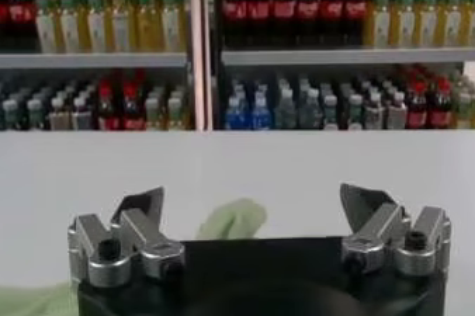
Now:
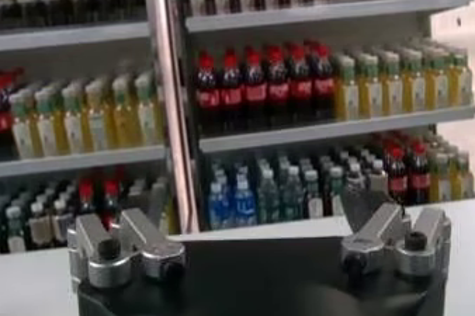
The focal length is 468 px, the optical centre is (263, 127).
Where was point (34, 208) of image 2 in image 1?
[54, 103]
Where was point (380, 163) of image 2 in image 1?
[401, 96]
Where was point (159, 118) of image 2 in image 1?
[183, 26]
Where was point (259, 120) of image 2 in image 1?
[284, 37]
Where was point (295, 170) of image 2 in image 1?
[315, 93]
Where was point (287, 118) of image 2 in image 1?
[313, 39]
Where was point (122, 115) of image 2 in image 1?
[146, 19]
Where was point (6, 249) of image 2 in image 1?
hidden
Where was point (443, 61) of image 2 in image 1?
out of view
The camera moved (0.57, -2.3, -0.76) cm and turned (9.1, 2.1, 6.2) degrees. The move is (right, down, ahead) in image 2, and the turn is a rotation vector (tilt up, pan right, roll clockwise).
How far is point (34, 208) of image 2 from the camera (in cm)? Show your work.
Same point in image 1: (54, 103)
Lens distortion: small
With the camera's turn undone = (54, 103) rotated by (-9.1, -2.1, -6.2) degrees = (34, 202)
Shift in y = 202 − 208 = -6 px, too small to triangulate
Depth by eye ≈ 138.0 cm
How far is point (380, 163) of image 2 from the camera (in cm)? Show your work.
Same point in image 1: (401, 96)
Lens distortion: small
With the camera's turn undone = (401, 96) rotated by (-9.1, -2.1, -6.2) degrees = (382, 157)
Shift in y = 157 − 163 = -6 px, too small to triangulate
Depth by eye ≈ 146.7 cm
